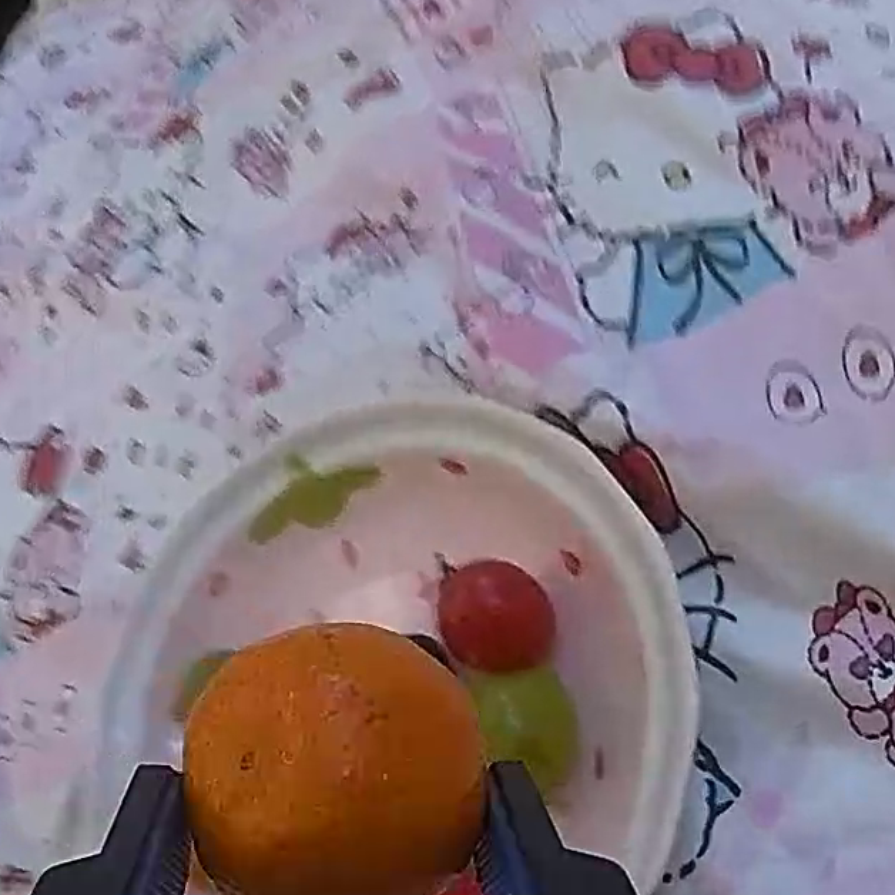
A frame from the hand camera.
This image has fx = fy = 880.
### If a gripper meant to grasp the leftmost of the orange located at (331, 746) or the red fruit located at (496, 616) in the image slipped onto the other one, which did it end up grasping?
The red fruit

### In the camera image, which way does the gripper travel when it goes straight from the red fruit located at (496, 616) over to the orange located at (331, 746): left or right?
Left

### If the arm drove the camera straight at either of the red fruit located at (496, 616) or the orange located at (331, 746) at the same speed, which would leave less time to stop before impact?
The orange

